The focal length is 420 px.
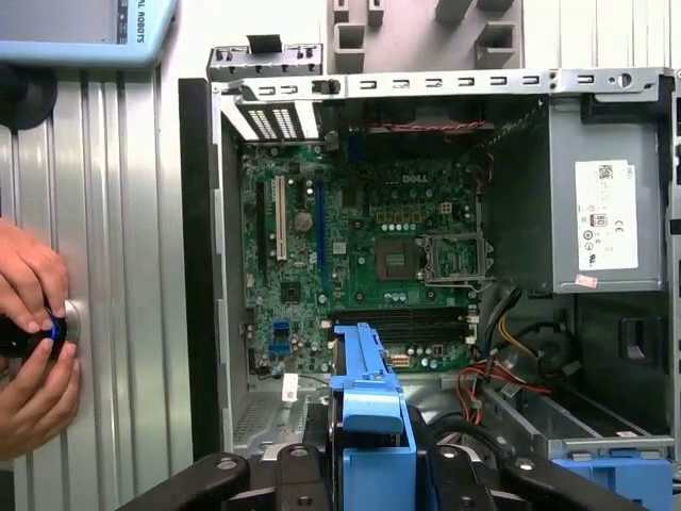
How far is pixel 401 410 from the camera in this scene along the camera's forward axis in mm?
128

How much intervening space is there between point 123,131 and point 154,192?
7.5 cm

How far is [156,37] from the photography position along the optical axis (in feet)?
1.385

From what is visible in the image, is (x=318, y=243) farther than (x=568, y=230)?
Yes

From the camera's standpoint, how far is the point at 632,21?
45.5 cm

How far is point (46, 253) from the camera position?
1.451 feet

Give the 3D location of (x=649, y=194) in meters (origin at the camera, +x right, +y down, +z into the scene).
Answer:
(0.220, -0.048, 0.297)

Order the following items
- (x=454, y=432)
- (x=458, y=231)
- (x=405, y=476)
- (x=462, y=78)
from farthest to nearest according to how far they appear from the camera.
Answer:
(x=458, y=231) → (x=454, y=432) → (x=462, y=78) → (x=405, y=476)

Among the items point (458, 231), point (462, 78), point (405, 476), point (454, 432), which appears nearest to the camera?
point (405, 476)

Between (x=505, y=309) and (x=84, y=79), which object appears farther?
(x=84, y=79)

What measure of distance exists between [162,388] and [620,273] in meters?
0.451

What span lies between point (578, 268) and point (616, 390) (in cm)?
15.5

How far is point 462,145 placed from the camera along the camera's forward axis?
1.113ft

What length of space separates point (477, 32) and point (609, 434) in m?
0.404

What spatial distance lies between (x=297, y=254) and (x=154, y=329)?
181 millimetres

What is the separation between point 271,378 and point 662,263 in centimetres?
35.8

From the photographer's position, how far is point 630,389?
35.5 cm

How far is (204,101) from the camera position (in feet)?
0.931

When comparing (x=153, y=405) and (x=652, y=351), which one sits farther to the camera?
(x=153, y=405)

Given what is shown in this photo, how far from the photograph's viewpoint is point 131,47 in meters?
0.420

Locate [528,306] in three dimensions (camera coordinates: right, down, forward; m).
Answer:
(0.201, 0.048, 0.448)

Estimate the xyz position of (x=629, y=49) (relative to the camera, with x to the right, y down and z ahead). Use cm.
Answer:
(31.6, -23.1, 45.5)

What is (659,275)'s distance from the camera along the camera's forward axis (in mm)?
298
